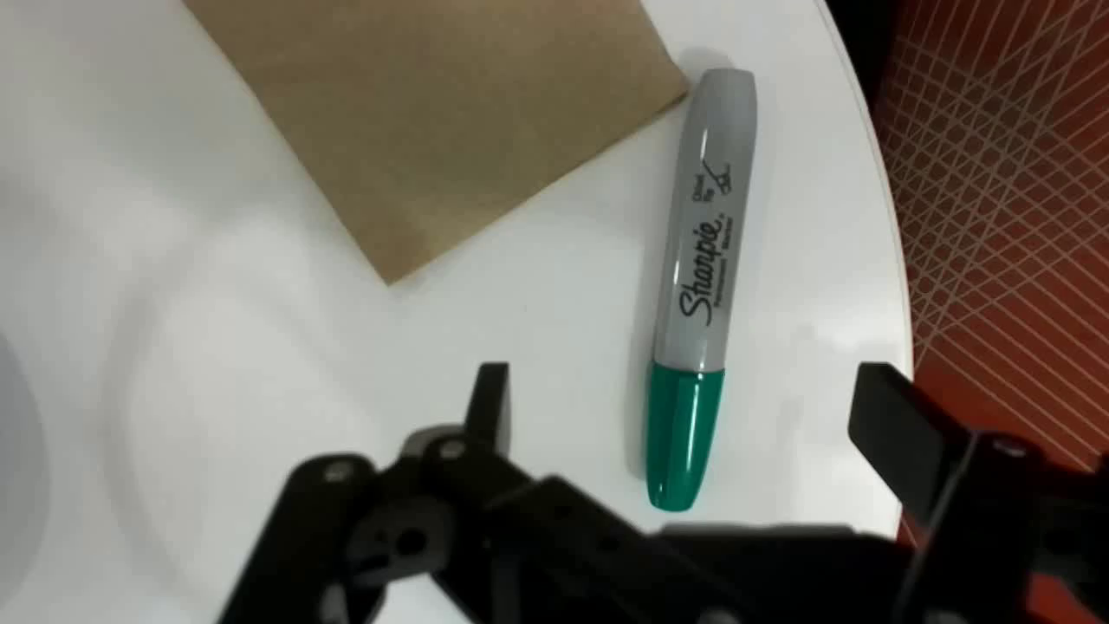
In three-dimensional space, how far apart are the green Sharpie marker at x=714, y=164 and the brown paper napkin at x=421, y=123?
approximately 0.086 m
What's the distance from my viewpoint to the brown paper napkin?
approximately 0.188 m
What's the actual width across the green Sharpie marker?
approximately 0.021 m
